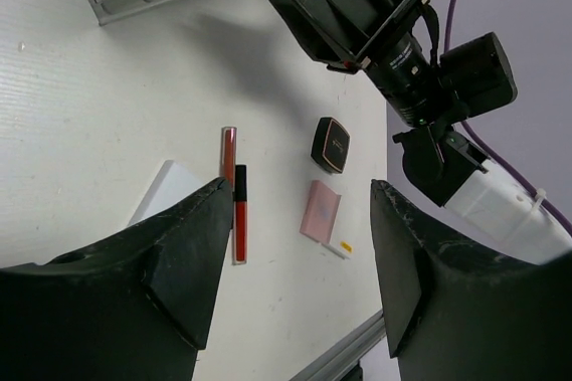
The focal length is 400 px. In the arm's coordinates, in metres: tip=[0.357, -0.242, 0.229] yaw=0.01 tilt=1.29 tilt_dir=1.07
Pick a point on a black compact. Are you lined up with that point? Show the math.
Black compact: at (329, 152)
Spot straight below the gripper: (30, 187)
Gap right in the image ≈ 0.350 m
Gap up in the image ≈ 0.050 m
Image right, in the arm's axes = (cos(yaw), sin(yaw)) = (cos(0.01), sin(0.01)) = (1.000, 0.010)
Image up, in the arm's axes = (-sin(yaw), cos(yaw)) = (-0.010, 1.000)
Move = gap right × image right + gap up × image up = 0.350 × (1.000, 0.010) + 0.050 × (-0.010, 1.000) = (0.349, 0.054) m
New position = tip + move = (0.357, -0.242) + (0.349, 0.054) = (0.706, -0.188) m
Length of the move = √(0.349² + 0.054²) = 0.353 m
Lined up (within 0.02 m)? 0.353 ≥ 0.02, so no
